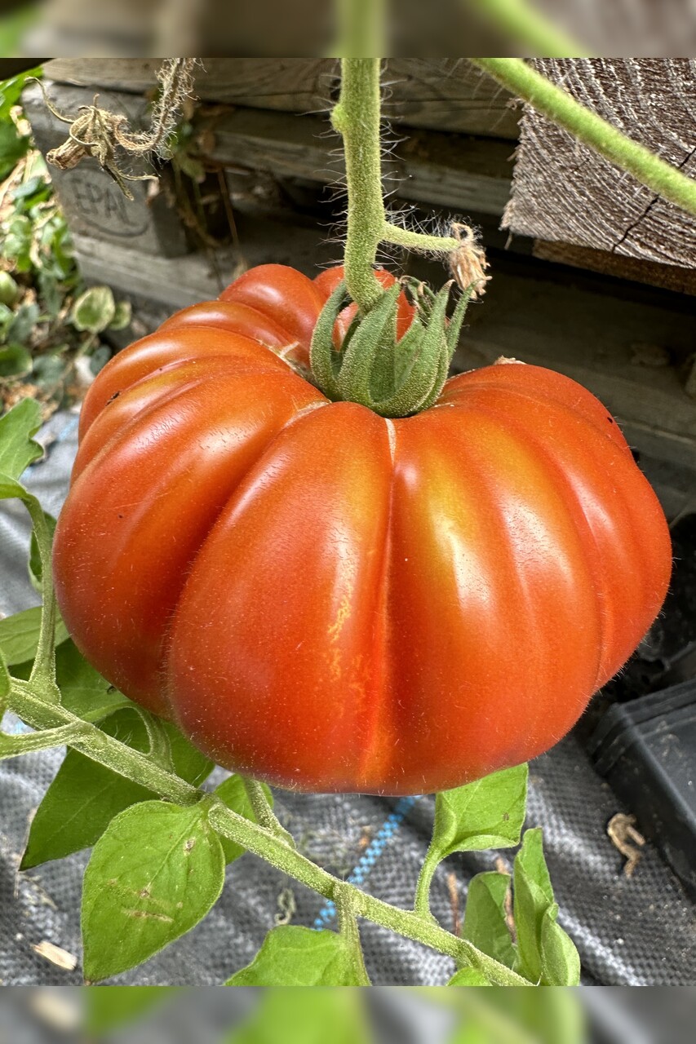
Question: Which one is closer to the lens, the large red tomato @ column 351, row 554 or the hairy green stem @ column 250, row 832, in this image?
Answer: The large red tomato.

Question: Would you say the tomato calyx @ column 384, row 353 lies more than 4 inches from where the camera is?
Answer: Yes.

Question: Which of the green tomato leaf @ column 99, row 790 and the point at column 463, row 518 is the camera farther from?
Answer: The green tomato leaf @ column 99, row 790.

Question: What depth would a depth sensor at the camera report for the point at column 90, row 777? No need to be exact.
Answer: 9 inches.

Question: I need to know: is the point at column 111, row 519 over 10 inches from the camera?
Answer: No.

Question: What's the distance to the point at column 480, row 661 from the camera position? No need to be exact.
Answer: 7 inches.

